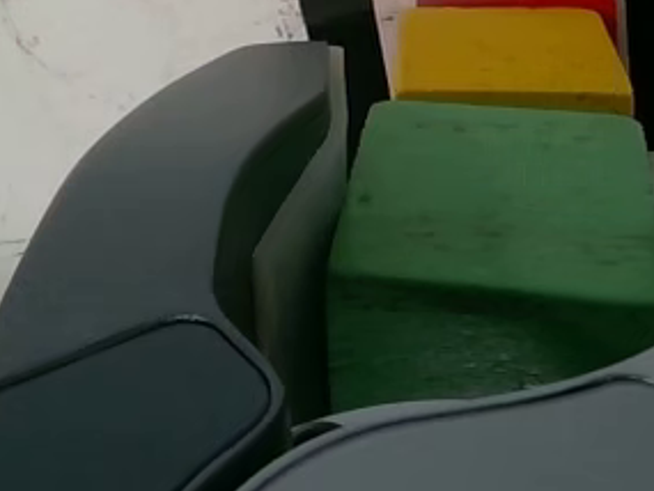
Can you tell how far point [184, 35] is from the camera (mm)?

236 millimeters.

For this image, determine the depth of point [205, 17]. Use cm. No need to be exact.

23 centimeters.

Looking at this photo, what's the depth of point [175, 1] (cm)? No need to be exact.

23 centimeters.

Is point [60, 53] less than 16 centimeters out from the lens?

No.

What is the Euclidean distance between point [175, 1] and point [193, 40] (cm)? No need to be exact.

1 centimeter.

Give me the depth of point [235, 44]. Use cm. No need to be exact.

24 centimeters.

